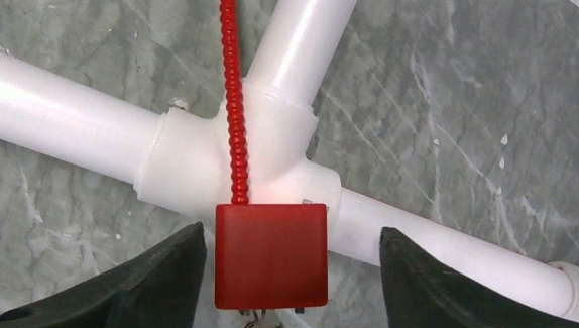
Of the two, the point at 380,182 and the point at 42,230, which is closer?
the point at 42,230

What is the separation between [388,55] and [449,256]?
8.6 cm

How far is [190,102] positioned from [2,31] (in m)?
0.07

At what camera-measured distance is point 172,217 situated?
17.4 centimetres

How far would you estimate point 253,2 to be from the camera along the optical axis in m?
0.17

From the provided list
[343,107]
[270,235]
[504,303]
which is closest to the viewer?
[504,303]

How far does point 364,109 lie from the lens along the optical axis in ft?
0.60

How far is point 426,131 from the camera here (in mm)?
190

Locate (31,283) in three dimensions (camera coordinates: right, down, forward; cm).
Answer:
(-9.8, 4.5, 16.7)

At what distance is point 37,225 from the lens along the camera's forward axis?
0.540 feet

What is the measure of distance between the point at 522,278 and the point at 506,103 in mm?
78

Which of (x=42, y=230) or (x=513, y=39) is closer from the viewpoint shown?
(x=42, y=230)

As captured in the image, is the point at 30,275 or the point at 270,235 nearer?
the point at 270,235

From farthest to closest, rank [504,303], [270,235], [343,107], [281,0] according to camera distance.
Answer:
[343,107], [281,0], [270,235], [504,303]

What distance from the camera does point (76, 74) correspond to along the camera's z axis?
159 millimetres

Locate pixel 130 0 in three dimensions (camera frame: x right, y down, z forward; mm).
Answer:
(-56, -57, 159)

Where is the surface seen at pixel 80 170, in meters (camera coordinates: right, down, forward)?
(-0.077, 0.002, 0.164)

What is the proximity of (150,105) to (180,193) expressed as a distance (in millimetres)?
42

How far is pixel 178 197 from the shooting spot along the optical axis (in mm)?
143

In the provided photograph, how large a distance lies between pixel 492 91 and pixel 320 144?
8.3cm

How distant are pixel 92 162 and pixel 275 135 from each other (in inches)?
2.31

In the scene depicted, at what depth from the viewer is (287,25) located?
5.75 inches

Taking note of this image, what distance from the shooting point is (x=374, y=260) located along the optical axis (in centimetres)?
17.0
